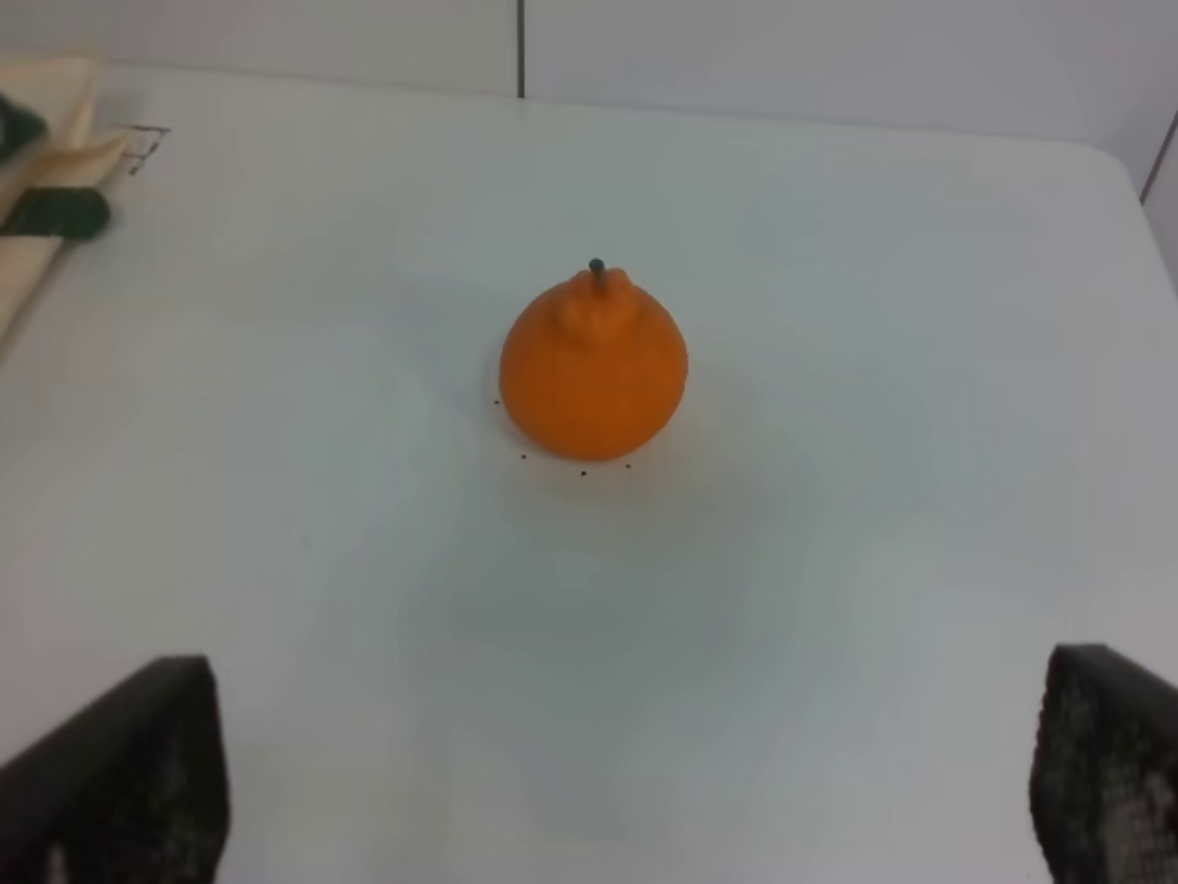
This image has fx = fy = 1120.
> How far away does the orange sit from the point where this was shot? Report lengths in centimetres. Answer in JSON.
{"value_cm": 45.6}
> the orange how wide
Report lengths in centimetres. Answer in JSON.
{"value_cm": 7.7}
> depth from camera for the bag
Report lengths in centimetres. Answer in JSON.
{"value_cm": 61.2}
